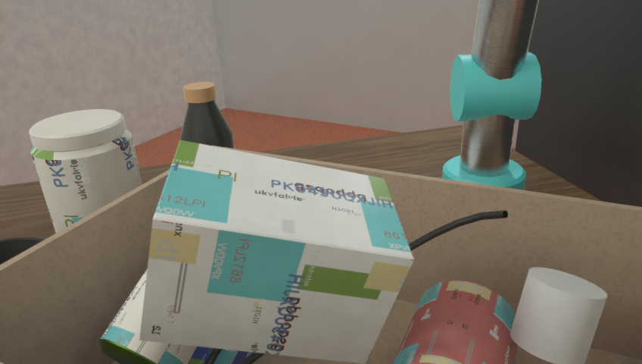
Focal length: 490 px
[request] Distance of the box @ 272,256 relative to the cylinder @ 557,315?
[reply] Around 16.8 centimetres
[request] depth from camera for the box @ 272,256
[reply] Around 22.3 centimetres
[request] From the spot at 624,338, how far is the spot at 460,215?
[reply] Around 14.3 centimetres
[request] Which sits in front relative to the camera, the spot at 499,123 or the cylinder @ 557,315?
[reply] The cylinder @ 557,315
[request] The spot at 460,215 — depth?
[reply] Around 36.7 centimetres
